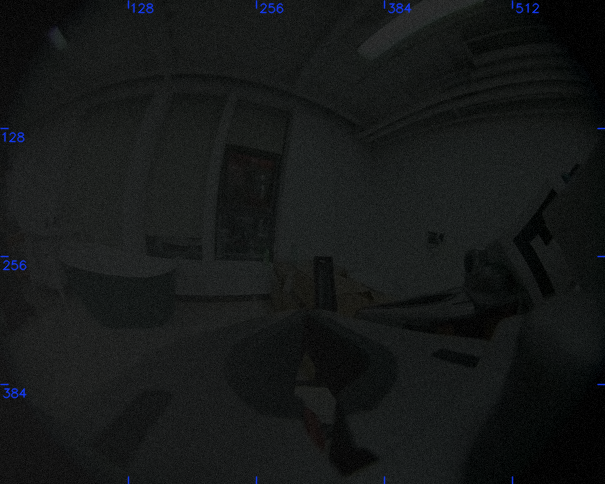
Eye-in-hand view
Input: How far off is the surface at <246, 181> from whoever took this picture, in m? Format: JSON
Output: {"value_m": 1.70}
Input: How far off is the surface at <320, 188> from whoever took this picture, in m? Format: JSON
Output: {"value_m": 1.83}
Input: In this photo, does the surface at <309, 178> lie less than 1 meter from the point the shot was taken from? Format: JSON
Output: {"value": false}
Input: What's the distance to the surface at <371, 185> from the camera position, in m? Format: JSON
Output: {"value_m": 2.21}
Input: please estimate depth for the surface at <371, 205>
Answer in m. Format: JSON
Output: {"value_m": 2.24}
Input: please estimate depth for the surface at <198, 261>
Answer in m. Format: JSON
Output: {"value_m": 1.46}
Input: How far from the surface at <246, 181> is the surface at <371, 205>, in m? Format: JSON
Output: {"value_m": 1.95}
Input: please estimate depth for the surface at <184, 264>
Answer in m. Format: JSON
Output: {"value_m": 1.30}
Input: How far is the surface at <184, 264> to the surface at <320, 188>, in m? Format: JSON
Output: {"value_m": 1.89}
